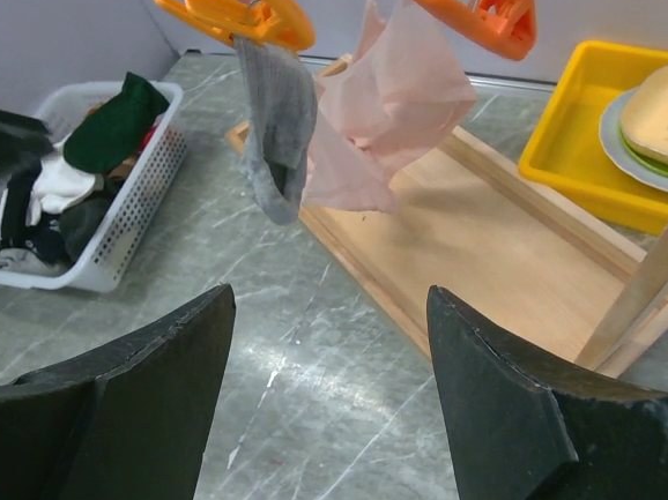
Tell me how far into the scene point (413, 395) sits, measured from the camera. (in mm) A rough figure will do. 480 millimeters.
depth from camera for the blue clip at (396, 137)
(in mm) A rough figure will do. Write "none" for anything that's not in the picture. none
